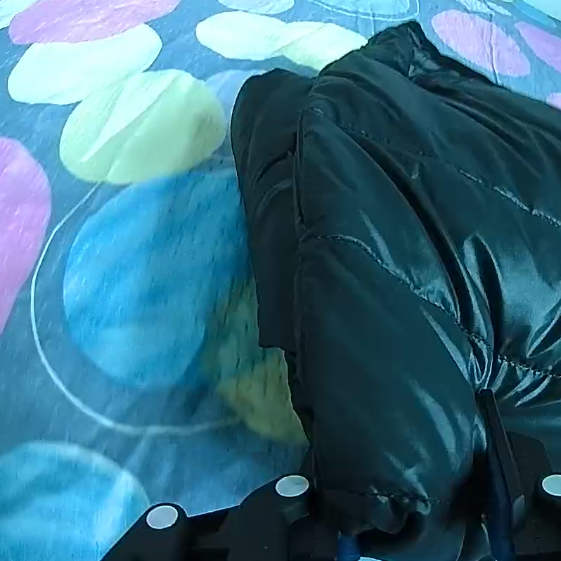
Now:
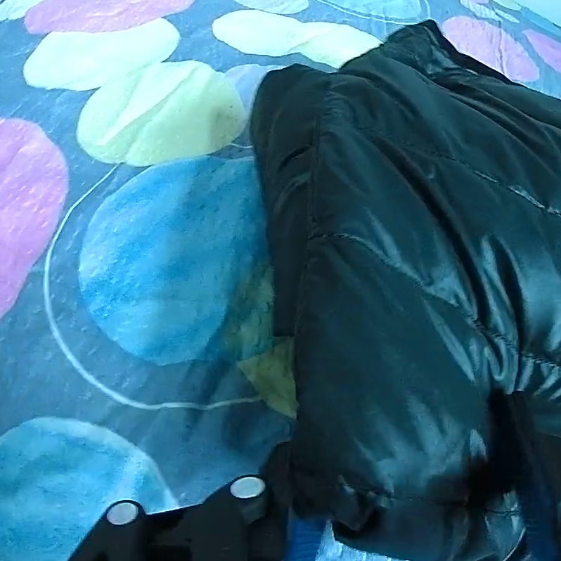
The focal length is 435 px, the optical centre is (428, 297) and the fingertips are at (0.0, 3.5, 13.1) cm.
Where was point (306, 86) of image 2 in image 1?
[286, 91]
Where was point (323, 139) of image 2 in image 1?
[306, 140]
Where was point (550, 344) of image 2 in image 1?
[526, 348]
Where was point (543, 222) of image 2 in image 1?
[526, 224]
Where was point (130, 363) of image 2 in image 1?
[114, 387]
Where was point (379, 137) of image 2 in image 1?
[362, 137]
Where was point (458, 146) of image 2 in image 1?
[442, 146]
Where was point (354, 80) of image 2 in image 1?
[337, 81]
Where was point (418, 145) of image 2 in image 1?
[403, 145]
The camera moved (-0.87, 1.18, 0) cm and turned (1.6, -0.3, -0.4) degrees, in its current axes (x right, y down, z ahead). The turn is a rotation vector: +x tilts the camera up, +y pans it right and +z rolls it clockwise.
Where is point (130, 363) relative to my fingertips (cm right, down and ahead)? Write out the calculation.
In image 1: (114, 387)
Lens distortion: too large to triangulate
Depth ≈ 11.8 cm
Right of the camera ≈ -9.9 cm
Down from the camera ≈ 2.2 cm
Offset = (right, down, depth) - fingertips = (-9.9, 2.2, 11.8) - (0.0, 3.5, 13.1) = (-9.9, -1.3, -1.3) cm
Between the fingers? no
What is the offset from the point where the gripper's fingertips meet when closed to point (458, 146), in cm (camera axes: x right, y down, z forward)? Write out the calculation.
In image 1: (442, 146)
Lens distortion: too large to triangulate
Depth ≈ 15.2 cm
Right of the camera ≈ 1.1 cm
Down from the camera ≈ -5.5 cm
Offset = (right, down, depth) - fingertips = (1.1, -5.5, 15.2) - (0.0, 3.5, 13.1) = (1.1, -9.0, 2.1) cm
Between the fingers? no
